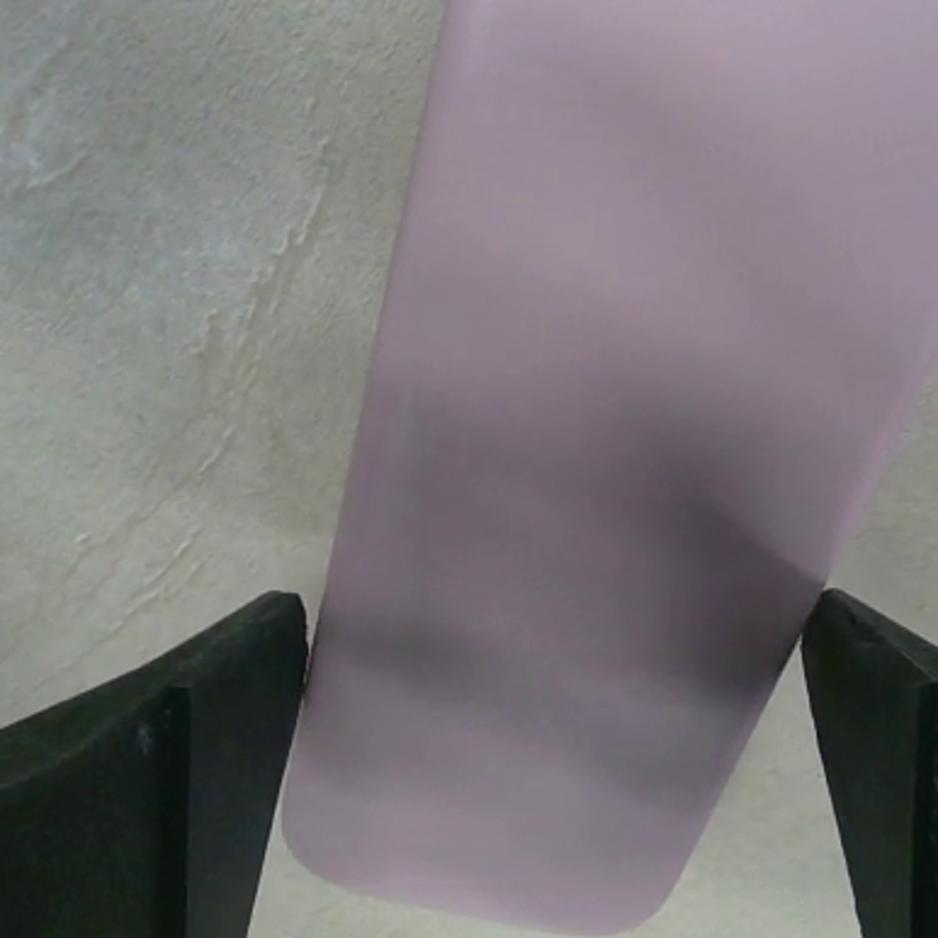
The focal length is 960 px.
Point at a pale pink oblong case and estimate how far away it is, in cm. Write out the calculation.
Position in the image: (679, 377)
Edges: (378, 342), (884, 448)
Size in pixels = sqrt((884 - 378)^2 + (448 - 342)^2) = 517 px
Actual size: about 6.8 cm
Distance = focal length * actual size / size in pixels = 960 * 6.8 / 517 = 12.6 cm
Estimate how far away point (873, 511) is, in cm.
16.2
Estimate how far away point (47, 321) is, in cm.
14.8
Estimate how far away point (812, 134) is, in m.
0.110
